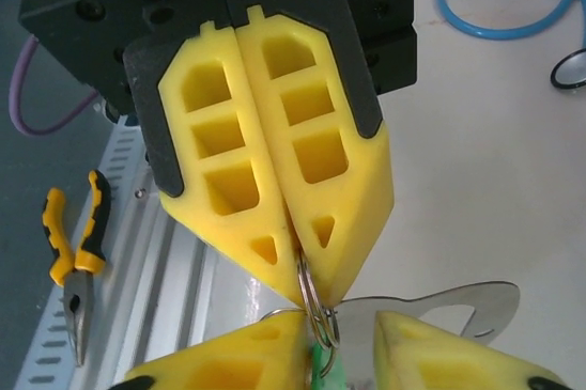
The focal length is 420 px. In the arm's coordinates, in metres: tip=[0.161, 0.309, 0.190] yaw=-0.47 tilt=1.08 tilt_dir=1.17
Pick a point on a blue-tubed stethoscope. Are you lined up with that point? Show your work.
Blue-tubed stethoscope: pixel (584, 65)
Where the gripper would land, going straight down: (341, 332)
Error right in the picture: about 0.184 m
Error up in the picture: about 0.254 m
Picture right, in the arm's axes = (cos(yaw), sin(yaw)) = (cos(-0.47), sin(-0.47)) = (0.892, -0.453)
Picture up, in the arm's axes = (-sin(yaw), cos(yaw)) = (0.453, 0.892)
Move = error right * picture right + error up * picture up = 0.184 * (0.892, -0.453) + 0.254 * (0.453, 0.892) = (0.279, 0.143) m
New position = tip + move = (0.161, 0.309) + (0.279, 0.143) = (0.440, 0.452) m
Length of the move = sqrt(0.279^2 + 0.143^2) = 0.314 m
Lined up (within 0.02 m)? 0.314 >= 0.02, so no
